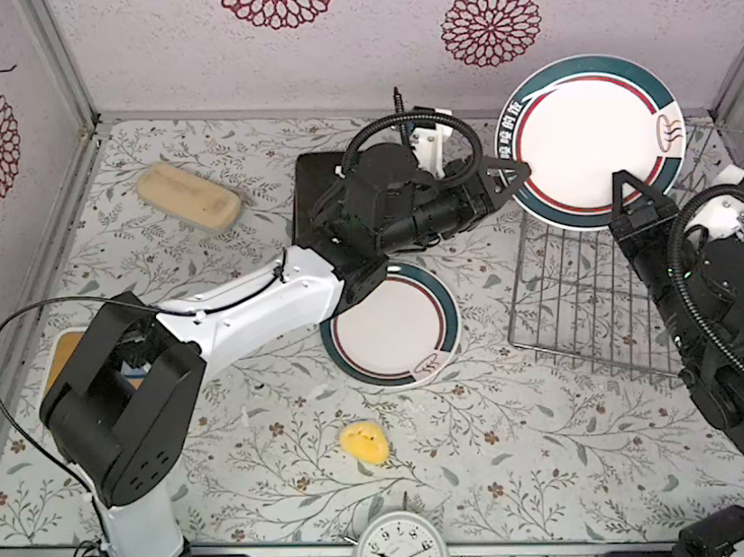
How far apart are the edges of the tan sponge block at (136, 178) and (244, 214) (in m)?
0.188
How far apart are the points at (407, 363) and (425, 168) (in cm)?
31.5
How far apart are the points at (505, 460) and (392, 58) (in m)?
0.677
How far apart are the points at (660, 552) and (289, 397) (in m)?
0.483
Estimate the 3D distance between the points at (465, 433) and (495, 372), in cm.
9.6
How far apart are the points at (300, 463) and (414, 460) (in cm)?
14.4
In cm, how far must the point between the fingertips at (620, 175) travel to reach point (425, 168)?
21.5
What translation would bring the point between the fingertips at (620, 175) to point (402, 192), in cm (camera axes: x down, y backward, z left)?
1.7, 10.4, 24.4
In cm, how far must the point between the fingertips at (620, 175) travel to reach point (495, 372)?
34.8
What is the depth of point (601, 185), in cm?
73.3
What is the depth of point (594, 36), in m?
1.165
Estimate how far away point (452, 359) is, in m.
0.928
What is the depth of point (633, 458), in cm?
85.7
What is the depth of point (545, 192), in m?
0.753
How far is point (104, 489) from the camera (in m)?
0.467
